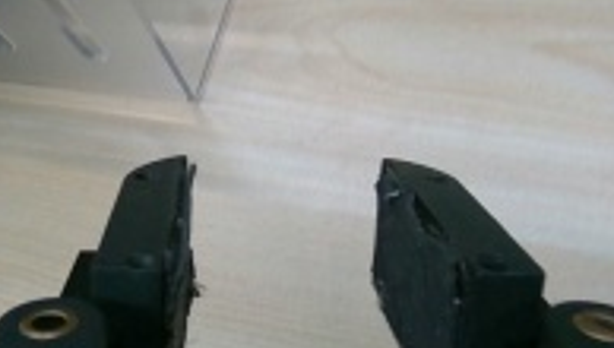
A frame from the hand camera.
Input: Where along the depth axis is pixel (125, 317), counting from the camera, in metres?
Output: 0.075
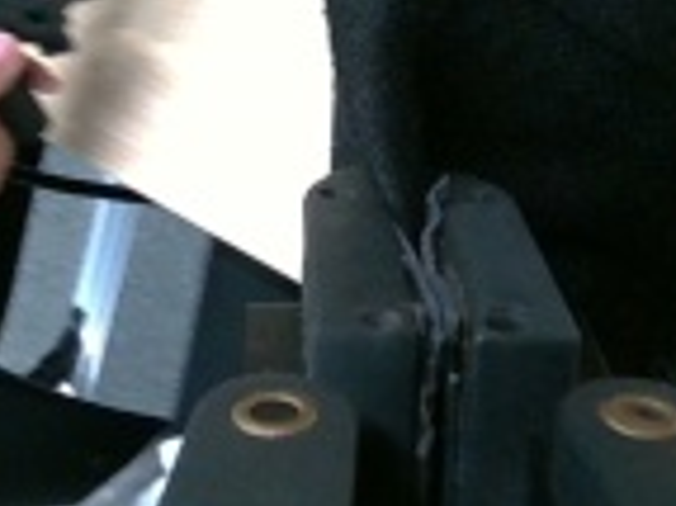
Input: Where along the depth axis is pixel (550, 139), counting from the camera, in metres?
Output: 0.125
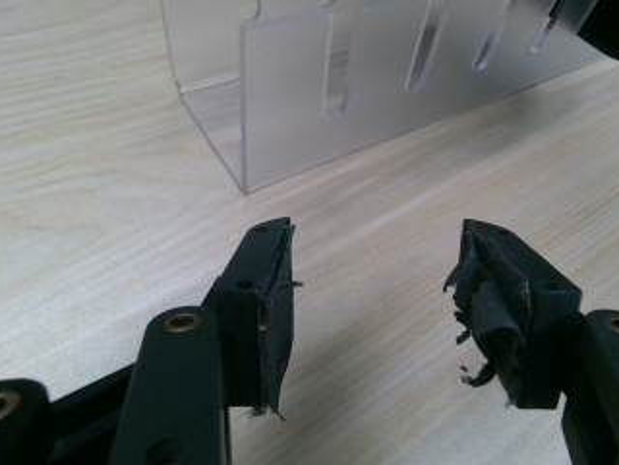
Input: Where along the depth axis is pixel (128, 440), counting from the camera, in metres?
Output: 0.050
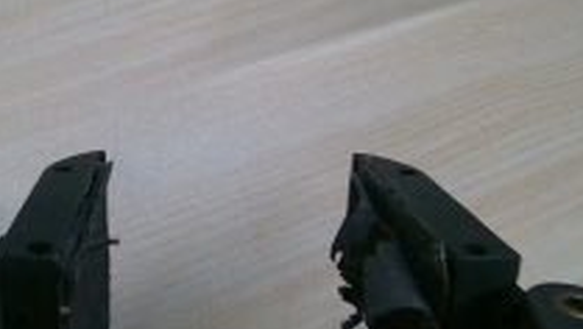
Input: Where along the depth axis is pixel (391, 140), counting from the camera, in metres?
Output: 0.168
